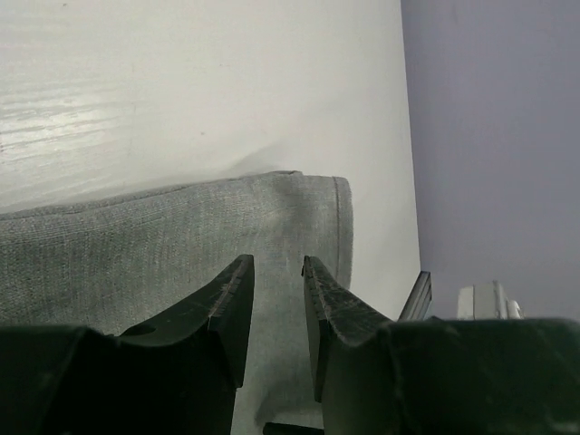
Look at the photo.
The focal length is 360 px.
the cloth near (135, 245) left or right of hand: Left.
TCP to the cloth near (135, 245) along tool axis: 0.014m.
